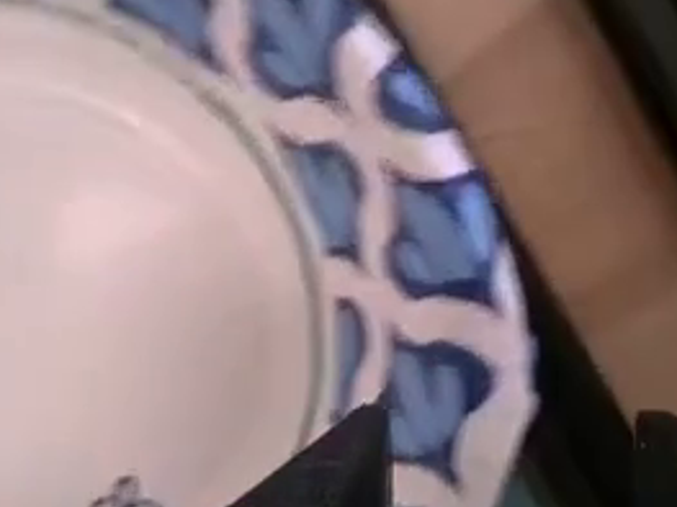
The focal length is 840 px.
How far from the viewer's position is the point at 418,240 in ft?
0.396

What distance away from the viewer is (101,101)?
6.10 inches

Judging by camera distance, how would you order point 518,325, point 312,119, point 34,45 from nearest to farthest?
point 518,325 < point 312,119 < point 34,45

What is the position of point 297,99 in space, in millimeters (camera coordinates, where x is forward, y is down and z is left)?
(134, -24, 6)

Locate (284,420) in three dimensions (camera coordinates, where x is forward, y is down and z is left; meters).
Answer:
(0.158, 0.032, 0.010)

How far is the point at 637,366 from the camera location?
142mm

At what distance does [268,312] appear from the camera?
0.511 ft

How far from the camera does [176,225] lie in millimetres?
156

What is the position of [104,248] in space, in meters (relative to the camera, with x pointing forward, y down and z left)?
(0.158, -0.001, 0.042)

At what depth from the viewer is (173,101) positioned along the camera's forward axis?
0.497ft

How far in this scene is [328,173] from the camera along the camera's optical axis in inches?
5.42

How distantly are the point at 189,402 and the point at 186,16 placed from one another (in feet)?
0.226

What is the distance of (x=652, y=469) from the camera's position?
8.9 centimetres

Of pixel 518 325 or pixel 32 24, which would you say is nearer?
pixel 518 325

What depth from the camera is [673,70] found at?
0.136 metres

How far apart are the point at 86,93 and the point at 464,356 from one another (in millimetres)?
84

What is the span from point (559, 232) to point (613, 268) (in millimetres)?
12

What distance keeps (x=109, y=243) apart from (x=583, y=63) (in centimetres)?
9.0

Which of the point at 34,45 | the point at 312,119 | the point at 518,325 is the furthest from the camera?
the point at 34,45

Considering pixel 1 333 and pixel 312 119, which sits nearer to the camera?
pixel 312 119

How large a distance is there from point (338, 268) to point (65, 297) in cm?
5.2

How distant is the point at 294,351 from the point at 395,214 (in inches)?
1.72
